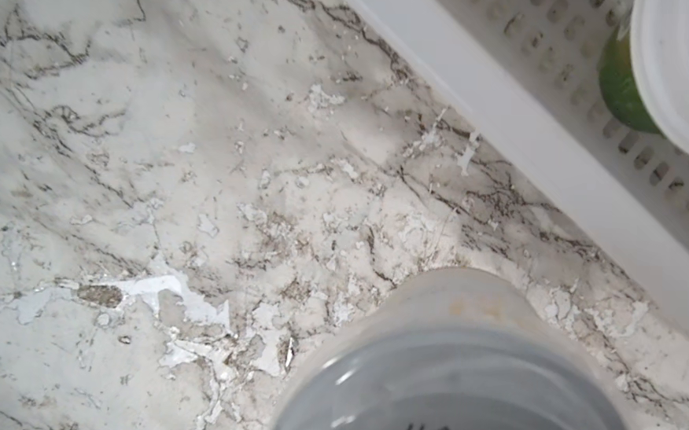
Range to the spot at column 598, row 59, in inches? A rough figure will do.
That's 8 in.
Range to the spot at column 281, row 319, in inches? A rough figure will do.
That's 9 in.
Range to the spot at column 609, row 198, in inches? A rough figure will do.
That's 5 in.
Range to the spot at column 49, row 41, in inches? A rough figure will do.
That's 9 in.
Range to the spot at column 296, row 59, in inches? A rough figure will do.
That's 9 in.
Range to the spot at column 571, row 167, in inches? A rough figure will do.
That's 5 in.
